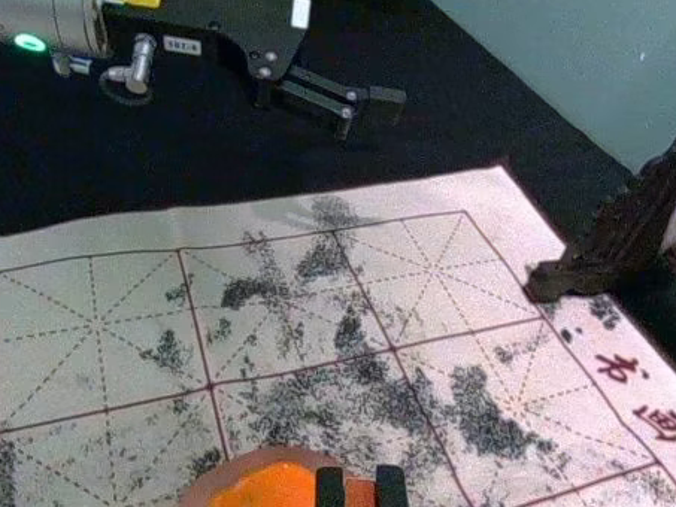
The actual distance between the spot at (623, 81) and the small block located at (360, 506) is close to 0.439 m.
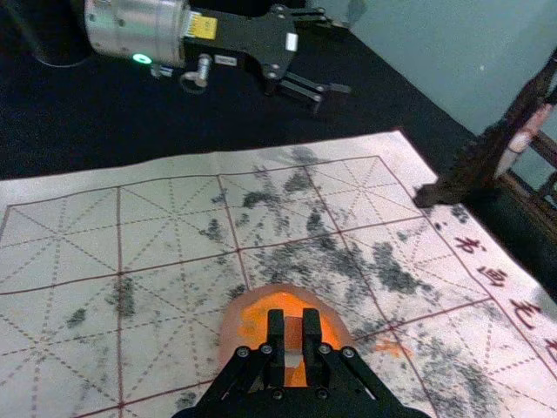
The actual distance between the small block located at (293, 334) and the spot at (291, 283) is close to 0.136 m.
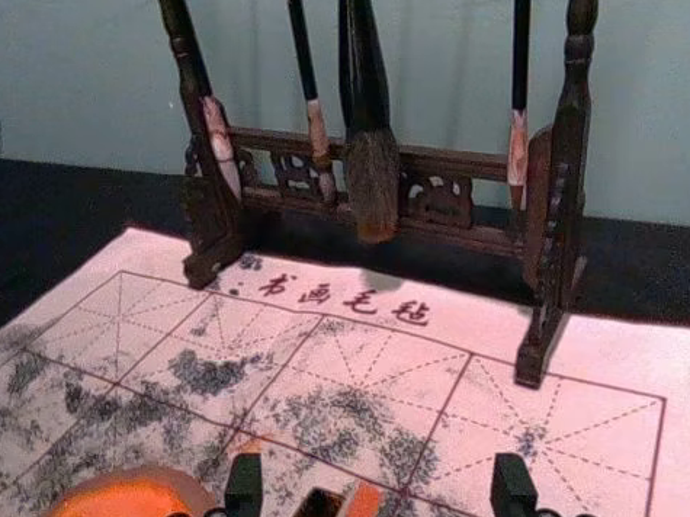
The actual distance between the spot at (324, 198) and the spot at (471, 478) is close to 0.190 m.
